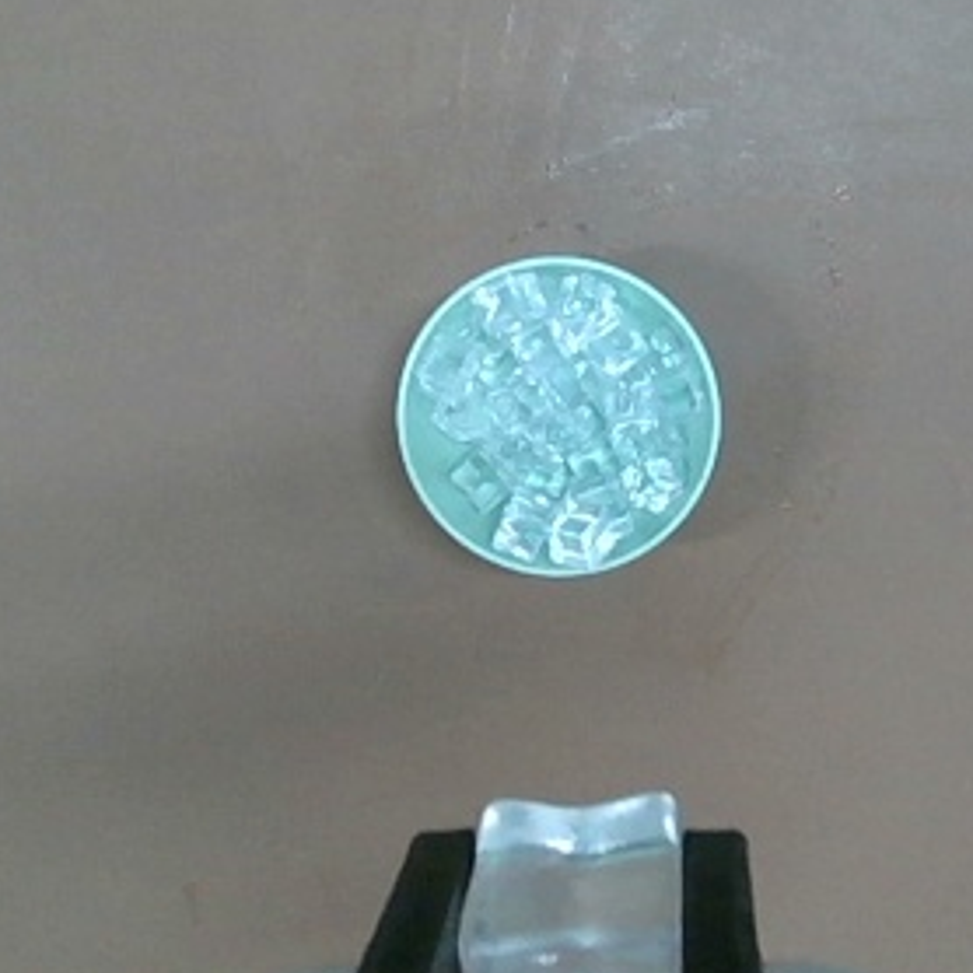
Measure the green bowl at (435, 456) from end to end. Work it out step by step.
Real span ≈ 13.4 cm
Edges: (397, 416), (719, 416)
Span in the image = 719 − 397 = 322 px
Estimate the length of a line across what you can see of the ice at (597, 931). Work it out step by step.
Real span ≈ 2.3 cm
Edges: (460, 931), (680, 931)
Span in the image = 680 − 460 = 220 px
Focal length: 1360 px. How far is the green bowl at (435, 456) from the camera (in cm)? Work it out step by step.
Depth = focal length × real span ÷ span in the image = 1360 × 13.4 ÷ 322 = 56.6 cm
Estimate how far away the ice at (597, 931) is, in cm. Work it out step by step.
Depth = focal length × real span ÷ span in the image = 1360 × 2.3 ÷ 220 = 14.2 cm
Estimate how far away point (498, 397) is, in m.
0.575
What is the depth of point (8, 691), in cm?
63.5
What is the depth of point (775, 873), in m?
0.649
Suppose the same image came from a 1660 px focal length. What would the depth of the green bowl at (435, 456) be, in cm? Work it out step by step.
Depth = focal length × real span ÷ span in the image = 1660 × 13.4 ÷ 322 = 69.1 cm
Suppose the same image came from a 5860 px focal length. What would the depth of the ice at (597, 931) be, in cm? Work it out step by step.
Depth = focal length × real span ÷ span in the image = 5860 × 2.3 ÷ 220 = 61.3 cm
